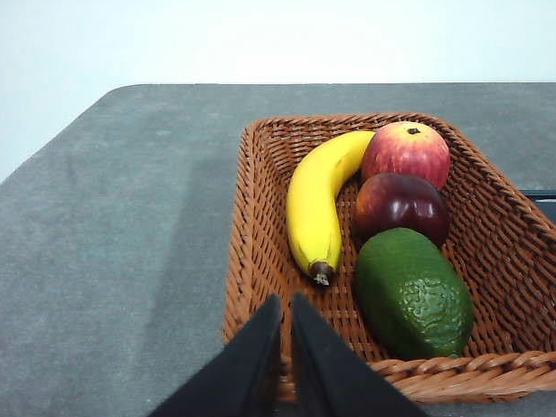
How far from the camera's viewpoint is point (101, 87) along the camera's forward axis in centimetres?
69.4

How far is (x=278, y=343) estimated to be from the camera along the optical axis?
11.1cm

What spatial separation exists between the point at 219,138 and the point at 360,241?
0.26m

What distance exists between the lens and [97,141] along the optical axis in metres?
0.50

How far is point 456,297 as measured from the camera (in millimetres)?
209

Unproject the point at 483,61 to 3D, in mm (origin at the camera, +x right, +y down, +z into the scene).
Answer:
(342, -245, 680)

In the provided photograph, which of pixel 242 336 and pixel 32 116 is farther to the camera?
pixel 32 116

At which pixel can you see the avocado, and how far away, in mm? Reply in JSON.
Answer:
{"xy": [412, 292], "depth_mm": 212}

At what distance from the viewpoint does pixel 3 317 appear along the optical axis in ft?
0.89

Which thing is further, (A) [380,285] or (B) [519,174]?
(B) [519,174]

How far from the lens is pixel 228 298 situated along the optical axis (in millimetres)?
203

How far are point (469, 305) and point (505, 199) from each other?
0.10 m

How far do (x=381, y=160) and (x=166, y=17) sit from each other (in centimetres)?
48.0

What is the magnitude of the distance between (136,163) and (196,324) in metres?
0.25

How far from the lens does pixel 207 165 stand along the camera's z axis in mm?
442

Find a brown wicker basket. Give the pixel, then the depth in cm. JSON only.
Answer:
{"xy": [252, 224], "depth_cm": 25.6}

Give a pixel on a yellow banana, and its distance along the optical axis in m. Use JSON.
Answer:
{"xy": [317, 203], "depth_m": 0.290}

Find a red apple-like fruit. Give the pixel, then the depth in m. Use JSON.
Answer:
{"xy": [407, 150], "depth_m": 0.311}

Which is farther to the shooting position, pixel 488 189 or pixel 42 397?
pixel 488 189

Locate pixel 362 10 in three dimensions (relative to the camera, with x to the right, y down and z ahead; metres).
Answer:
(0.130, -0.306, 0.634)

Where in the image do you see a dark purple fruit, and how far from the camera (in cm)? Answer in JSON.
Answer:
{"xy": [400, 204], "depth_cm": 26.7}

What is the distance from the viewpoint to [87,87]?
0.69 m
